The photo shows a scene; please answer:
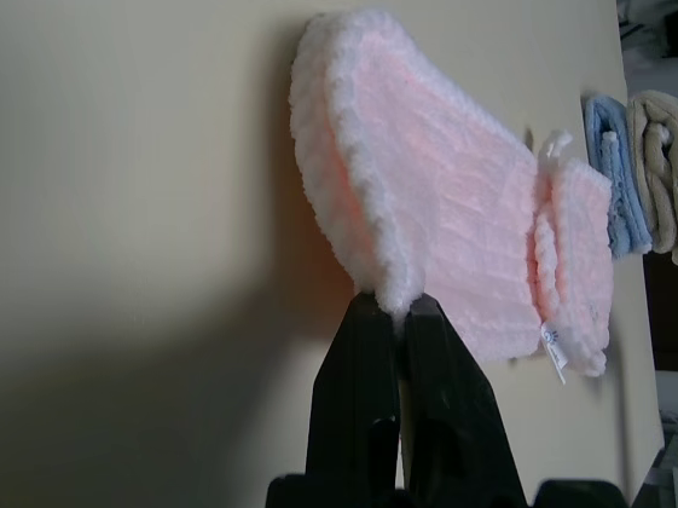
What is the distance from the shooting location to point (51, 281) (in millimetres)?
89

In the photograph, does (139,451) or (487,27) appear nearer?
(139,451)

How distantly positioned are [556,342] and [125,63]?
23.3 cm

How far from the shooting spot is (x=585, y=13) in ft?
1.80

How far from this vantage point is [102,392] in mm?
94

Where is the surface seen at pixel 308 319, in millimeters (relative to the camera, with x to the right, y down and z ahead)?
(-9, 20, 142)

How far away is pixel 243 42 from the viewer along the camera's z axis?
0.428 ft

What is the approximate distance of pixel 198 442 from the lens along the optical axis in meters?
0.11

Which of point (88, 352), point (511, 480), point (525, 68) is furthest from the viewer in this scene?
point (525, 68)

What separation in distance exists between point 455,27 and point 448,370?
21.4cm

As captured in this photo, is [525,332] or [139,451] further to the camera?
[525,332]

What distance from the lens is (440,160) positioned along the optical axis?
16.7 centimetres

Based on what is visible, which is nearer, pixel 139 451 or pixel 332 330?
pixel 139 451

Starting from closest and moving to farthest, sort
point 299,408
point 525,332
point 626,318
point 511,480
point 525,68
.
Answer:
point 511,480 → point 299,408 → point 525,332 → point 525,68 → point 626,318

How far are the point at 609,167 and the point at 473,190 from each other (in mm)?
372

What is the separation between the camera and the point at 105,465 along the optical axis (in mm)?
94

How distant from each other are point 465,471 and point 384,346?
1.12 inches

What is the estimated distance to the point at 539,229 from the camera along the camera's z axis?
0.24 metres

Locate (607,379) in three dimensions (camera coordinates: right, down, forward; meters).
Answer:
(0.262, 0.122, 0.460)

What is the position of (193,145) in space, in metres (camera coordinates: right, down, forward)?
(-0.035, -0.026, 0.116)

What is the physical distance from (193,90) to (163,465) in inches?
3.43

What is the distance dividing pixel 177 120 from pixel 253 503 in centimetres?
9.6

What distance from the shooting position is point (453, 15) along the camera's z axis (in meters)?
0.24
